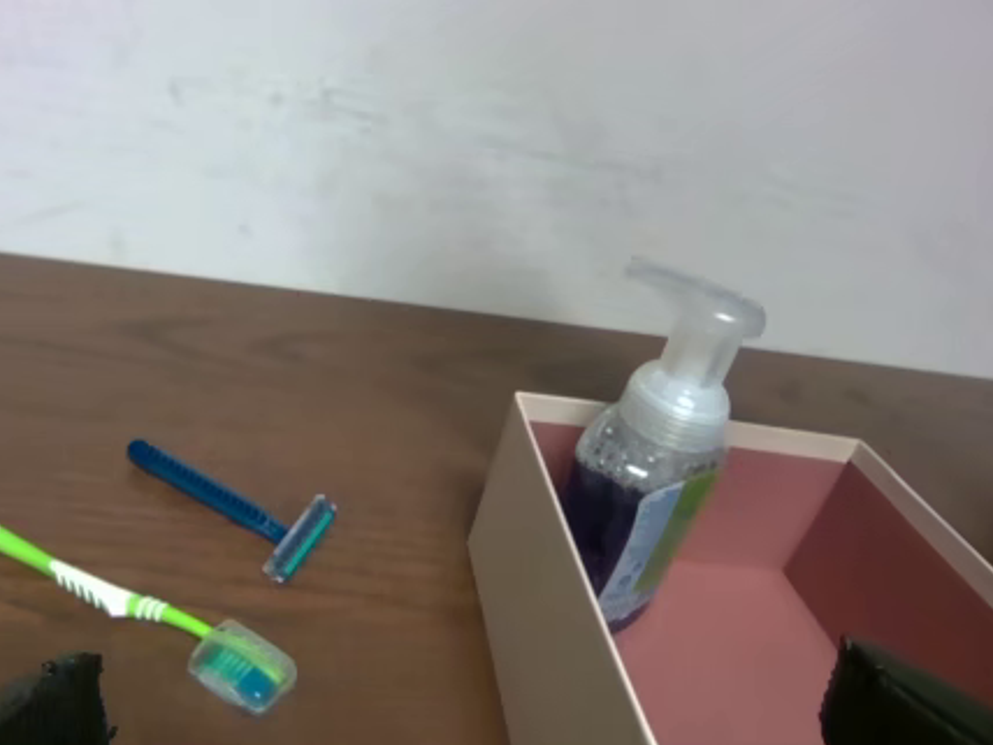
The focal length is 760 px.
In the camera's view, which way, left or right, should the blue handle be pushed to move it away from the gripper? left
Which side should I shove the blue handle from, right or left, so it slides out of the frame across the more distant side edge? left
